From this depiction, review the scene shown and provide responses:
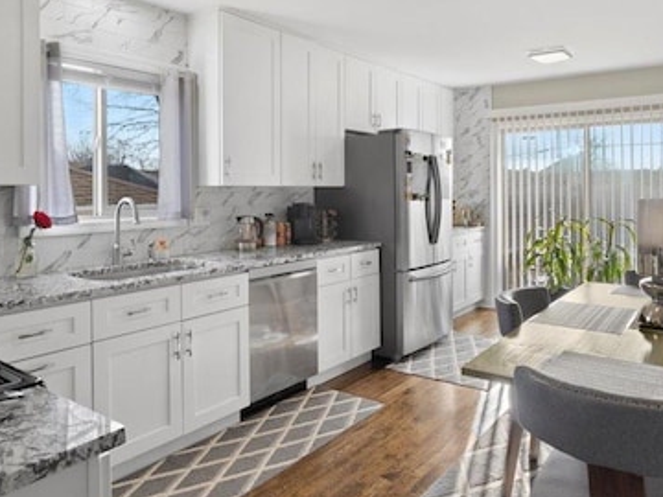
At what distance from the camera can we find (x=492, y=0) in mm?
3206

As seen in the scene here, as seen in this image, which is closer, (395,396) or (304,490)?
(304,490)

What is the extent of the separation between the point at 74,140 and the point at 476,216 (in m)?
4.30

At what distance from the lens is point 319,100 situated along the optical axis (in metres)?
4.18

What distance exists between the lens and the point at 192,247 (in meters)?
3.68

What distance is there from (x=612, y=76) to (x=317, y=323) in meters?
3.78

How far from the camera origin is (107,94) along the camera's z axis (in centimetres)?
324

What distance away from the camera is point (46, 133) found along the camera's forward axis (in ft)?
9.32

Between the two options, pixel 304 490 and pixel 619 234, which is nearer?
pixel 304 490

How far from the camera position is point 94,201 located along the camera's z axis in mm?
3236

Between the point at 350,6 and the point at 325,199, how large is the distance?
1745 millimetres

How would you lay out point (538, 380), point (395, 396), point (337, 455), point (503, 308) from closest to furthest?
point (538, 380) < point (503, 308) < point (337, 455) < point (395, 396)

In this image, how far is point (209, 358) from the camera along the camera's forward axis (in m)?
3.02

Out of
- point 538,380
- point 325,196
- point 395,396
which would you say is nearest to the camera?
point 538,380

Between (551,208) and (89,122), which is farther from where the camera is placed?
(551,208)

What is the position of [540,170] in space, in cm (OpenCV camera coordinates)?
(215, -82, 572)

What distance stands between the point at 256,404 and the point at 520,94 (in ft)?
13.8

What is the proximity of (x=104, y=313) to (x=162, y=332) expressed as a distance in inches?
13.5

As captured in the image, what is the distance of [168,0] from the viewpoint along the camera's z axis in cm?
323

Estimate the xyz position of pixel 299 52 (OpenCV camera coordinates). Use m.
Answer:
(-0.24, -1.43, 3.95)

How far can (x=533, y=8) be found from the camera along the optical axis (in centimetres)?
334

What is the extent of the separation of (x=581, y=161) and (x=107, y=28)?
4.43m

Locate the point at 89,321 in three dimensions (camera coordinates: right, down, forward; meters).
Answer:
(-1.04, 0.30, 2.45)
